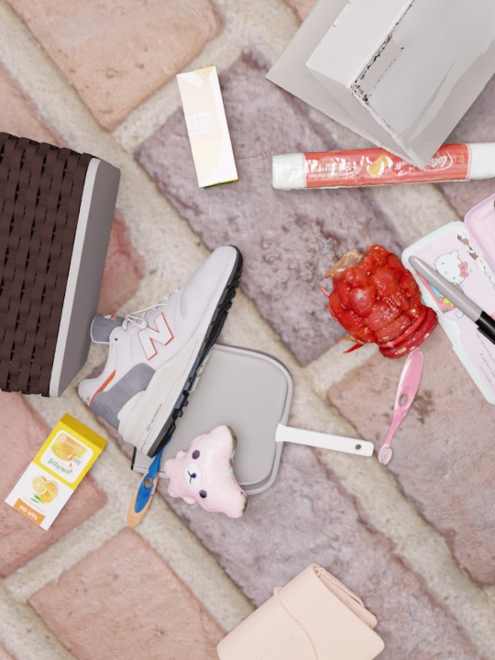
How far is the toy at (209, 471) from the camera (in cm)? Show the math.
Edge pixels: (226, 425), (227, 516)
True span: about 9.9 cm
Apparent span = sqrt((227 - 226)^2 + (516 - 425)^2) = 91 px
Focal length: about 840 px
Depth = focal length * true span / apparent span = 840 * 9.9 / 91 = 91.4 cm
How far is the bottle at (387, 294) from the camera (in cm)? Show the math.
Edge pixels: (344, 254), (404, 355)
True span: about 12.2 cm
Apparent span = sqrt((404 - 344)^2 + (355 - 254)^2) = 117 px
Depth = focal length * true span / apparent span = 840 * 12.2 / 117 = 87.6 cm
